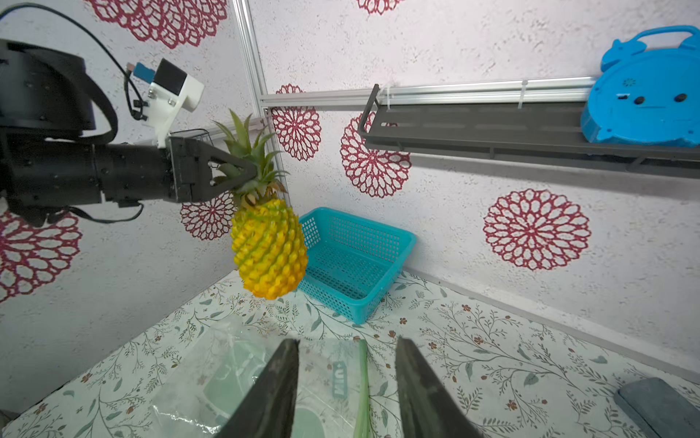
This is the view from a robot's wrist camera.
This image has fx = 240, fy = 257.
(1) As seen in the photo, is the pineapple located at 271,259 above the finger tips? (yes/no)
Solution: yes
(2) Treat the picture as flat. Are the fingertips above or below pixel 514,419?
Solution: above
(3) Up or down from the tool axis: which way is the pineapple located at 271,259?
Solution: down
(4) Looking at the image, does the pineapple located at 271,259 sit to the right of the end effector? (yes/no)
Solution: no
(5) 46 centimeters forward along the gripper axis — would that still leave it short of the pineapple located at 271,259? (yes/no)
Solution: no
